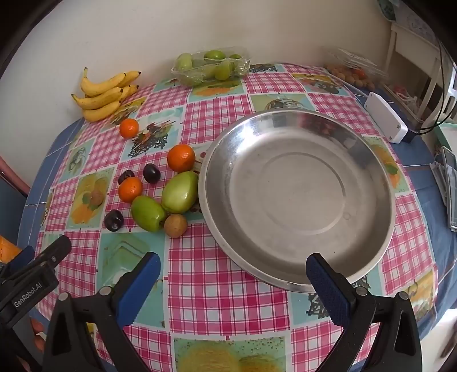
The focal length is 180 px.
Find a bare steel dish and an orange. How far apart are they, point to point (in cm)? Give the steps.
Bare steel dish: at (291, 185), depth ≈ 20.3 cm
Orange: at (181, 155), depth ≈ 20.5 cm
Gap in the image plane ≈ 13.8 cm
Depth gap = 20.5 − 20.3 = 0.2 cm
Straight-line distance = √(gap in the image plane² + depth gap²) = √(13.8² + 0.2²) = 13.8 cm
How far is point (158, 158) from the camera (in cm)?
24.9
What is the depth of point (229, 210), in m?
0.192
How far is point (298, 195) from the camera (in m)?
0.196
